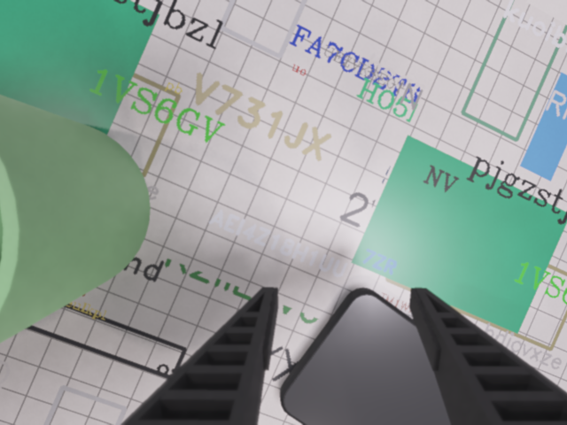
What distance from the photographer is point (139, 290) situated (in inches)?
7.31

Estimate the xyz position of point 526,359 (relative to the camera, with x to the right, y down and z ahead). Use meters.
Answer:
(0.124, 0.075, 0.196)

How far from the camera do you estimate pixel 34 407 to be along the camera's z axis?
0.612 feet

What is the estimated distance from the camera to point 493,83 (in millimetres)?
187

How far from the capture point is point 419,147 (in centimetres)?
18.7

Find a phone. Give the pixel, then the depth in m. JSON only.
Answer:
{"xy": [365, 370], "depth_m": 0.184}

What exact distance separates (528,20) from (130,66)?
0.19 metres

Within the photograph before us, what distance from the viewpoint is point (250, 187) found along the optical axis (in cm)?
18.5

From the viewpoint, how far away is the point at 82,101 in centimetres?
18.0

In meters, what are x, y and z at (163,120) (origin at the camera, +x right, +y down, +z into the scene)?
(-0.052, -0.040, 0.182)

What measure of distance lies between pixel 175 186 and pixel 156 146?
0.063ft

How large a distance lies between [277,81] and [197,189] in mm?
61

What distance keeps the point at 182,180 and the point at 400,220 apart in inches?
4.03

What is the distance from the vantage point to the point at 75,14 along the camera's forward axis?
178 millimetres

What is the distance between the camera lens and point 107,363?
0.613ft
